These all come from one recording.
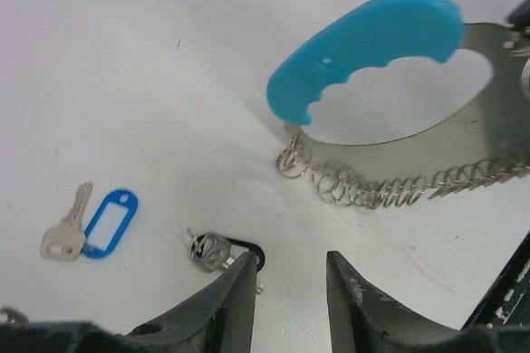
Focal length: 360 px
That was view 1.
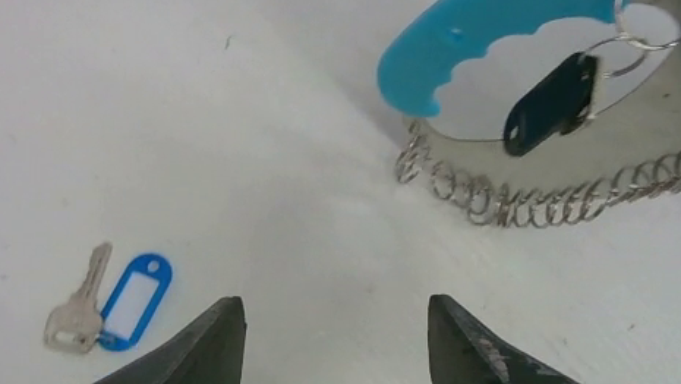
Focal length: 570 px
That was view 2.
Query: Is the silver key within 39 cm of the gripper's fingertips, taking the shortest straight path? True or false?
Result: true
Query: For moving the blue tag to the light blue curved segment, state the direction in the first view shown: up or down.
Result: up
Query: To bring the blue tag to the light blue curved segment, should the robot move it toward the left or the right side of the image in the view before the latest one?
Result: right
